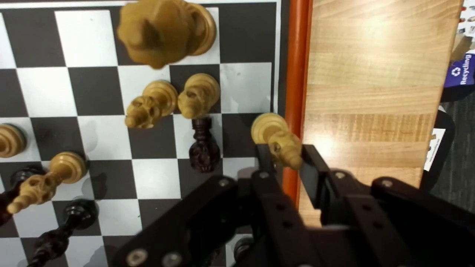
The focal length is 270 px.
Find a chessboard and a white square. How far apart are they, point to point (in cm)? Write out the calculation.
Chessboard: pixel (73, 81), depth: about 21.8 cm
White square: pixel (84, 25), depth: about 20.4 cm
Gap across the image: about 4.3 cm
Depth gap = 21.8 - 20.4 = 1.4 cm
Total distance = sqrt(gap across the image^2 + depth gap^2) = sqrt(4.3^2 + 1.4^2) = 4.5 cm
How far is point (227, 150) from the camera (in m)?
0.23
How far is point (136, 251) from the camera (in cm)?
8.2
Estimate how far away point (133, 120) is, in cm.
15.8
